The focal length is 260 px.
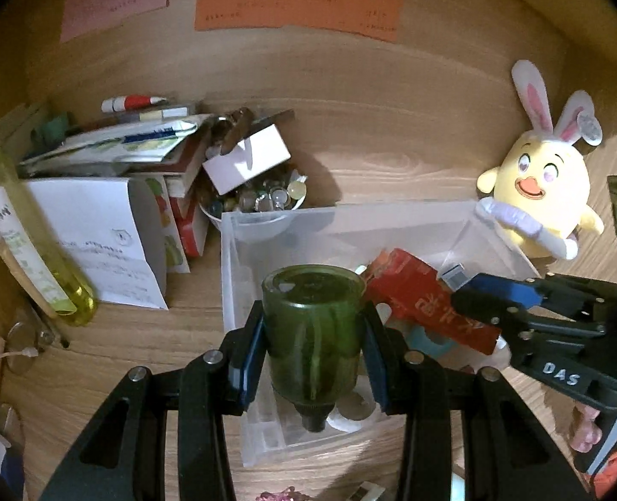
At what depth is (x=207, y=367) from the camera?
0.071m

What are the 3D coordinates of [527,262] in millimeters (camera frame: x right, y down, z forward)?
(202, 13, 179)

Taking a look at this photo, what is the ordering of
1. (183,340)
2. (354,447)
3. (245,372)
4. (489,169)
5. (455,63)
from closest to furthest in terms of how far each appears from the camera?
(245,372), (354,447), (183,340), (455,63), (489,169)

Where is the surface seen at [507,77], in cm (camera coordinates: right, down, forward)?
(27.1, -23.3, 21.8)

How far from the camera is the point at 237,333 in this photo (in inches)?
3.69

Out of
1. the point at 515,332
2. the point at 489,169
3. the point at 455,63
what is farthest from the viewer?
the point at 489,169

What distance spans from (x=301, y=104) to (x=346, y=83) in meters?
0.054

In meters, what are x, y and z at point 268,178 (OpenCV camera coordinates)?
(-0.039, -0.071, 0.248)

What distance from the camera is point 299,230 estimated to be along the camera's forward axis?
208 mm

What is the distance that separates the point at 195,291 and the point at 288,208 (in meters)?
0.118

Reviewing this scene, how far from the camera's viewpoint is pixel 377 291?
208 mm

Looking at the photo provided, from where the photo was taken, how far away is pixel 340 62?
0.216 metres

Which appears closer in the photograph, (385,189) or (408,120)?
(408,120)

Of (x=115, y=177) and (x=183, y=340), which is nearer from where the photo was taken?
(x=115, y=177)

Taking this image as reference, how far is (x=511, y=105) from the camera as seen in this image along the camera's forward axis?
249mm

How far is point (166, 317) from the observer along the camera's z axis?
204 mm

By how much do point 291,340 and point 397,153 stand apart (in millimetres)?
289

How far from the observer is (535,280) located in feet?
0.454

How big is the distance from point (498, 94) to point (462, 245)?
0.733ft

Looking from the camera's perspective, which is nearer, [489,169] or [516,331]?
[516,331]

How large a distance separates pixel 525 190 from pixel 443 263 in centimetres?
15.4

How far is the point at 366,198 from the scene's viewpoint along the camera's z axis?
1.132 ft

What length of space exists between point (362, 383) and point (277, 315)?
0.099 meters
